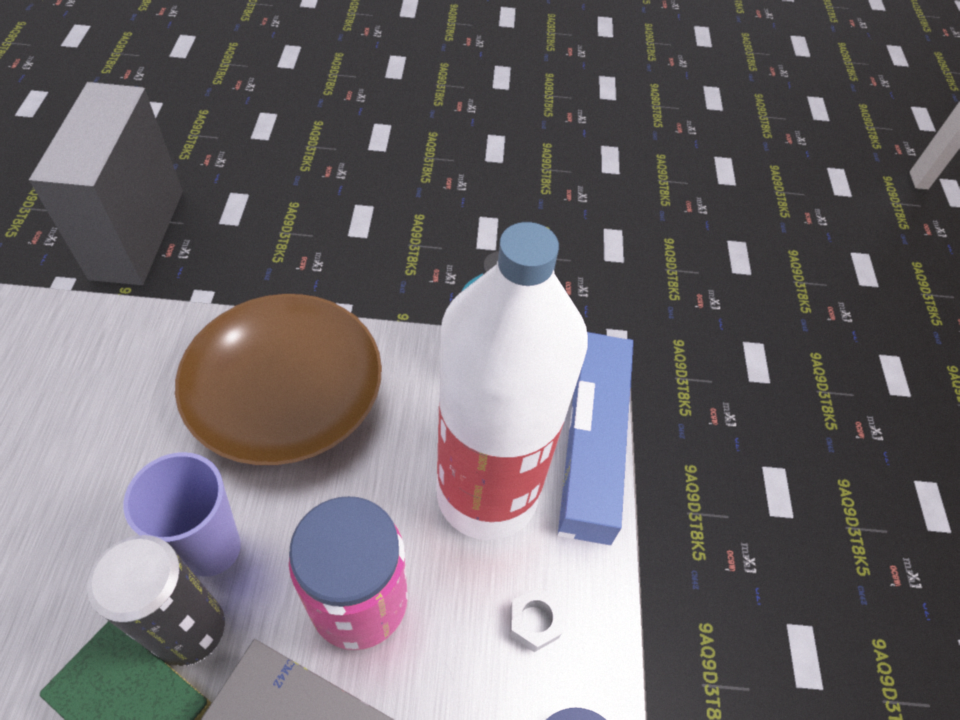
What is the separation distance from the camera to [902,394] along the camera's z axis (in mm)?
1773

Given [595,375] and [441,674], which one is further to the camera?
[595,375]

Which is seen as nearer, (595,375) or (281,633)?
(281,633)

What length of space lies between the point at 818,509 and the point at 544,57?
1655 mm

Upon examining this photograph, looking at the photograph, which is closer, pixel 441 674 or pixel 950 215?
pixel 441 674

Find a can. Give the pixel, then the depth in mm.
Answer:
(156, 600), 440 mm

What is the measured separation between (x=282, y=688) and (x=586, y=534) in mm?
257

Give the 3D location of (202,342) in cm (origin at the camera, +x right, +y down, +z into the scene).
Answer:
(-25.2, -1.6, 66.9)

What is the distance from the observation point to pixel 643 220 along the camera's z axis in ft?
6.713

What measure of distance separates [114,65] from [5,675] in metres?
2.232

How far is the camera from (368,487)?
0.630 metres

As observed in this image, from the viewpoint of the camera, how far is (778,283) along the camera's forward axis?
6.387ft

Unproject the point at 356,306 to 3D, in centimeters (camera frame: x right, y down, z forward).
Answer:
(-30.5, -13.2, 182.1)

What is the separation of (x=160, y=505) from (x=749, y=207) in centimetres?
193.1

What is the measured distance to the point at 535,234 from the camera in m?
0.380

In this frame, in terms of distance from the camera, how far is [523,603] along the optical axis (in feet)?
1.847

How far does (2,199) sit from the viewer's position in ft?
6.386

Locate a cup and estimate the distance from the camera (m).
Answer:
(181,507), 0.566 m

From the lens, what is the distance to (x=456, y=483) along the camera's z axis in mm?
542
